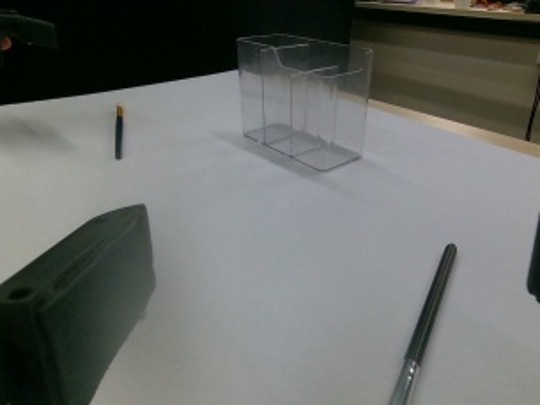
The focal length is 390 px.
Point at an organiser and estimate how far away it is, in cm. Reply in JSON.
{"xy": [307, 99], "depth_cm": 32.3}
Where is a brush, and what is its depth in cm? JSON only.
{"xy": [425, 322], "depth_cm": 18.8}
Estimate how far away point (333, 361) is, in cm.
17.3
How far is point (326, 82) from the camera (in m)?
0.305
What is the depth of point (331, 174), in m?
0.340
